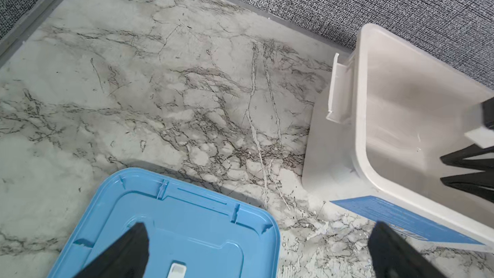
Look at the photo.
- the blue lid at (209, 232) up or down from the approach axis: down
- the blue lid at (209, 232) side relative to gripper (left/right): left
